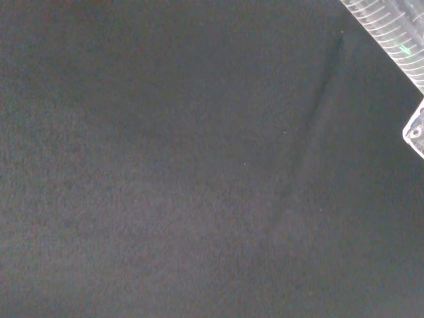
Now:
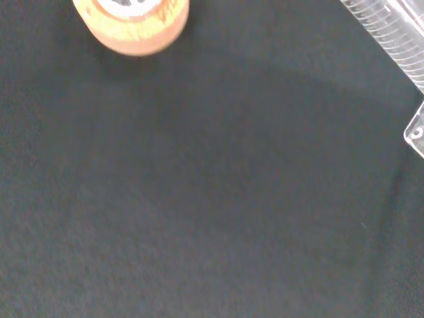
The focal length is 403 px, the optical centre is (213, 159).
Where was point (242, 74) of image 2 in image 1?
out of view
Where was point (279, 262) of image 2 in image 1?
[204, 168]
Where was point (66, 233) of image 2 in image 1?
out of view
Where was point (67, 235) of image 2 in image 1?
out of view
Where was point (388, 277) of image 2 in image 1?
[299, 179]
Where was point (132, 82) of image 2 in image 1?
out of view
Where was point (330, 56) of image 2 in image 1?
out of view
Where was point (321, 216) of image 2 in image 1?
[246, 123]
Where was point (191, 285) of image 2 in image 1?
[116, 192]
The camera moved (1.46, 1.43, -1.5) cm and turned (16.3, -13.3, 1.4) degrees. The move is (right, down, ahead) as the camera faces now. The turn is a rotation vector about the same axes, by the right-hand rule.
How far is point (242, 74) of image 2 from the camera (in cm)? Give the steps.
Same point in image 1: out of view, so can't triangulate
Estimated depth ≈ 30.5 cm
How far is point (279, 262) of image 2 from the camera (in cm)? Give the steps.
Same point in image 1: (204, 168)
Lens distortion: small
Without the rotation = (204, 168) rotated by (-16.3, 13.3, -1.4) degrees = (303, 288)
Parallax in y = 288 - 262 = 26 px
Pixels from centre = 288 - 159 = 129 px
Depth = (focal length · move down - pixels from centre · move ahead) / parallax = (403 · 1.43 - 129 · (-1.5)) / 26 = (576.29 - (-193.5)) / 26 = 769.79 / 26 = 29.6 cm
